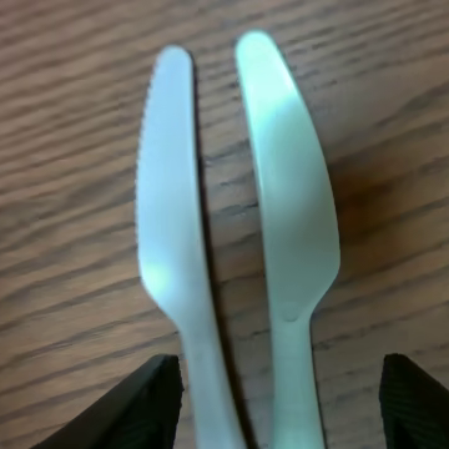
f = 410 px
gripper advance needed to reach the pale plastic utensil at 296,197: 0.04 m.
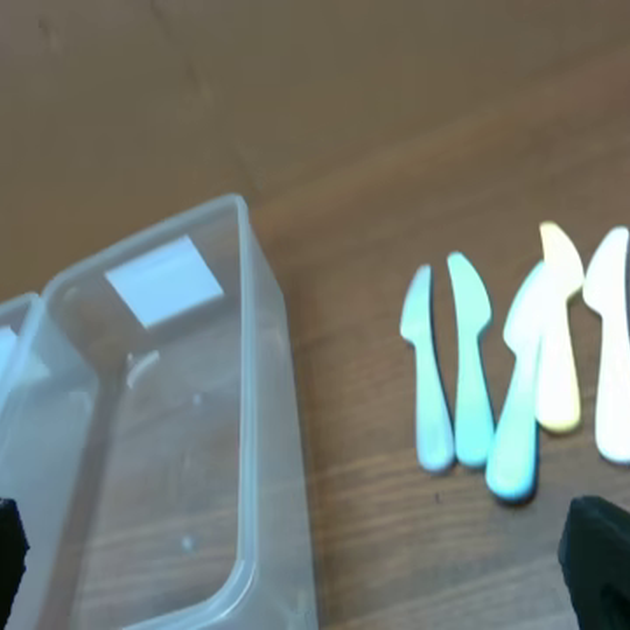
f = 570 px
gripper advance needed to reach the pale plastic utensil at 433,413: 0.21 m.
